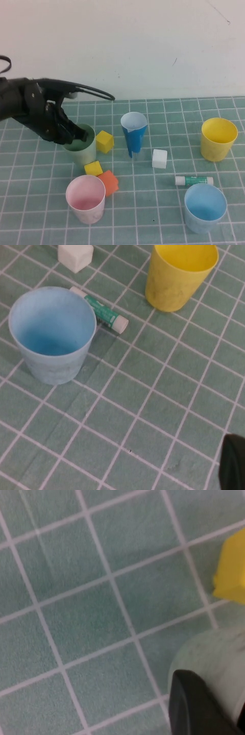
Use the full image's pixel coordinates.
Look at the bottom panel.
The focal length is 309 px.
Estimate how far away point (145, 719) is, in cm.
20.4
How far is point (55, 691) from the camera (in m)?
0.202
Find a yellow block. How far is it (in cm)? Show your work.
Location: (232, 574)
Endpoints: (228, 538), (228, 599)
Size in the image = 599 - 538 = 61 px
Physical size ≈ 3.9 cm
Distance from the camera = focal length × physical size / size in the image = 309 × 3.9 / 61 = 19.8 cm
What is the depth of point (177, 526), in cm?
21.2
